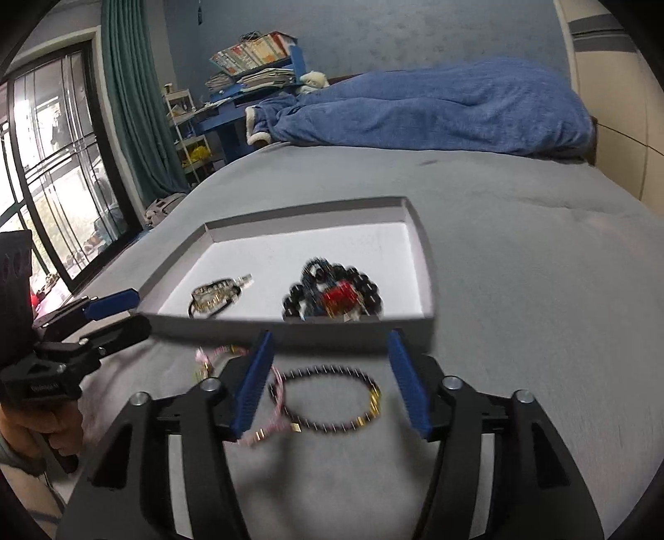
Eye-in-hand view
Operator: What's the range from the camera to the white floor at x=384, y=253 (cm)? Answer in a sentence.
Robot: Seen from the camera, the white floor at x=384, y=253 lies at a depth of 26.1 cm.
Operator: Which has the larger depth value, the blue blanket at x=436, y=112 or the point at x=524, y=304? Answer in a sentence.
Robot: Between the point at x=524, y=304 and the blue blanket at x=436, y=112, the one that lies farther from the camera is the blue blanket at x=436, y=112.
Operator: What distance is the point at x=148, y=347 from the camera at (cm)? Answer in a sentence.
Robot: From the lens, the point at x=148, y=347 is about 21.0 cm away.
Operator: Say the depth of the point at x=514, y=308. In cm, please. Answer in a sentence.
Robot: The z-distance from the camera to the point at x=514, y=308 is 17.1 cm.
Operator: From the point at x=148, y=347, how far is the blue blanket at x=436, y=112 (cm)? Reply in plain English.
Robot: Straight-line distance, the point at x=148, y=347 to the blue blanket at x=436, y=112: 96.4 cm.
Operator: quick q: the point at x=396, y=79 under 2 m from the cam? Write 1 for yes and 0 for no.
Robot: 1
